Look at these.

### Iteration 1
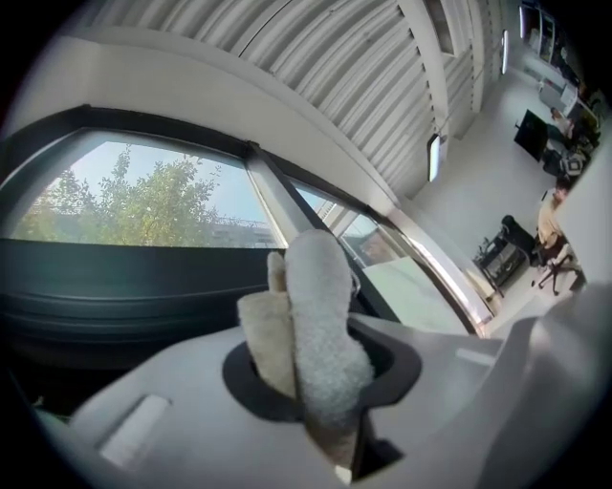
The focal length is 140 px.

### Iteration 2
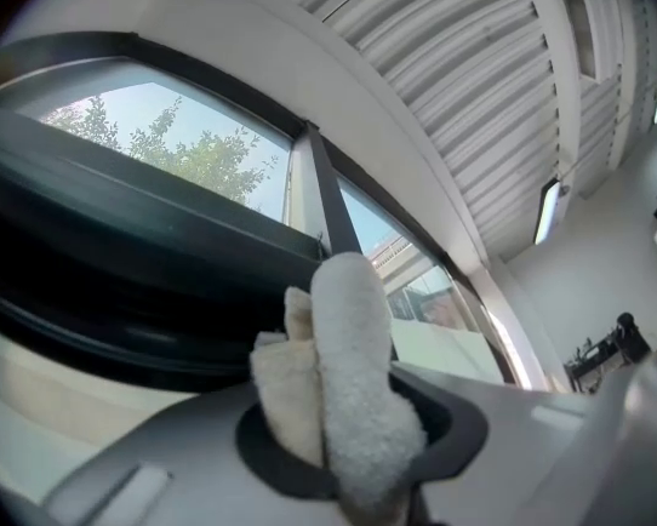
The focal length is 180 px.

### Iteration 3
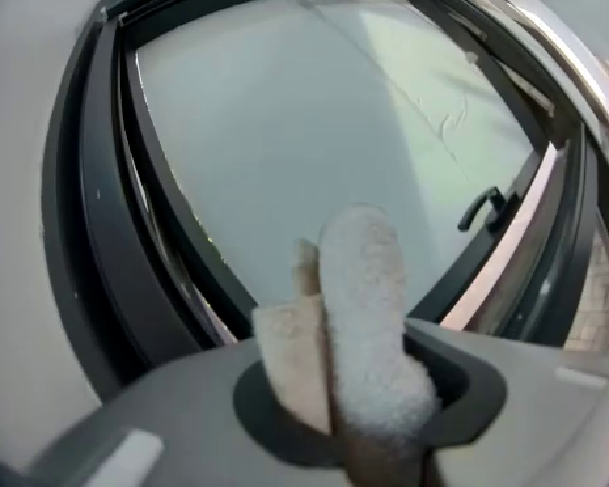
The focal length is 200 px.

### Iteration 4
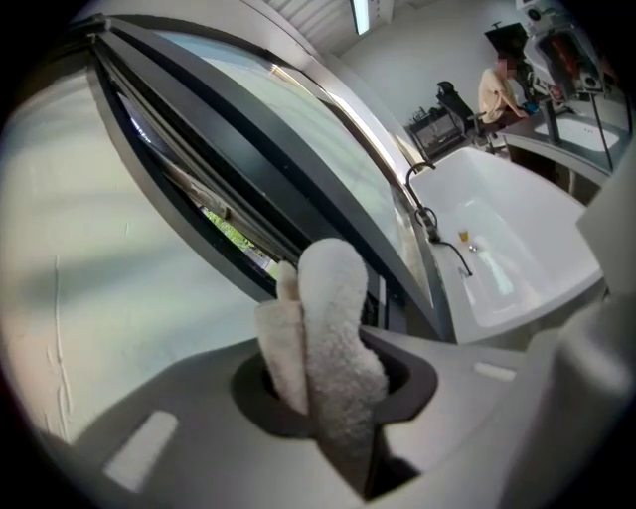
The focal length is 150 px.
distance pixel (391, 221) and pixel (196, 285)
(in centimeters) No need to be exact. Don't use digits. Eighty-one centimetres
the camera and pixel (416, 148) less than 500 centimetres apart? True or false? True
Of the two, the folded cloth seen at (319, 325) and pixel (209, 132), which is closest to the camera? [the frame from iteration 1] The folded cloth seen at (319, 325)
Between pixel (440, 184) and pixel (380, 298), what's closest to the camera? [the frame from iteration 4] Pixel (380, 298)
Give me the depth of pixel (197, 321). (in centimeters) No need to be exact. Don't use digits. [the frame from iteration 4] Thirteen centimetres
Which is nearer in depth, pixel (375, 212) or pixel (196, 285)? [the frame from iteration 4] Pixel (196, 285)
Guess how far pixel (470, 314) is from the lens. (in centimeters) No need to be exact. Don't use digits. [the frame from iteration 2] One hundred twenty-one centimetres
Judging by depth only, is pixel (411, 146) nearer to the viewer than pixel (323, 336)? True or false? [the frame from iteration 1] False
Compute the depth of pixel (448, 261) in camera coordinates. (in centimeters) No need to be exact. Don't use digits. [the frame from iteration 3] Twenty-five centimetres
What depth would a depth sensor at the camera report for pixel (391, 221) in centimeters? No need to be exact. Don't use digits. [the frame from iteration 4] Seventy-four centimetres
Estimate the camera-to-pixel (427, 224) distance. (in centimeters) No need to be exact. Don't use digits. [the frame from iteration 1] Two hundred thirty-five centimetres
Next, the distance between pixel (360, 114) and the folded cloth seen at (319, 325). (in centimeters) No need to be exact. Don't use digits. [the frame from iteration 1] One hundred sixty-three centimetres
